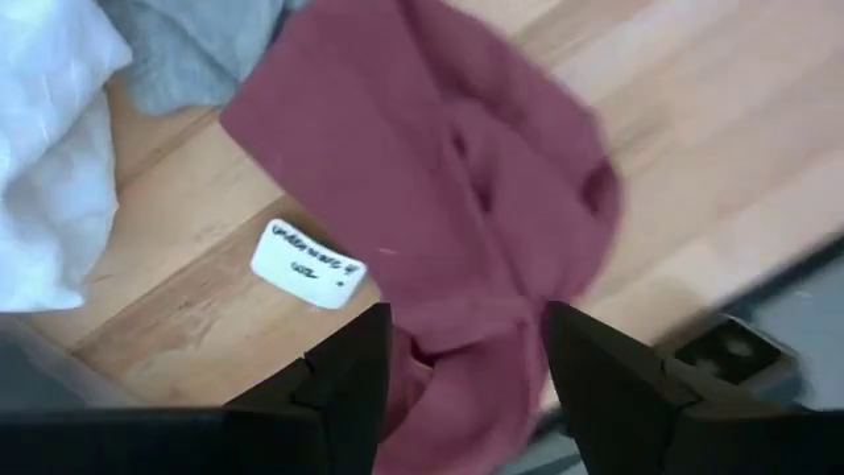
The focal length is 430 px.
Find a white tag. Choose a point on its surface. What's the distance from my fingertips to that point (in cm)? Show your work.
Where the fingertips would meet: at (465, 316), depth ≈ 11.0 cm
White tag: at (306, 264), depth ≈ 20.3 cm
Ahead = object depth − fingertip depth = 20.3 − 11.0 = 9.3 cm
Right of the fingertips ≈ -6.7 cm
Down from the fingertips ≈ -0.8 cm
Distance = √(ahead² + right² + down²) = √(9.3² + (-6.7)² + (-0.8)²) = 11.5 cm
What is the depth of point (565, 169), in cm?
18.5
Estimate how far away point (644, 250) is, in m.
0.224
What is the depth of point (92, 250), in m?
0.172
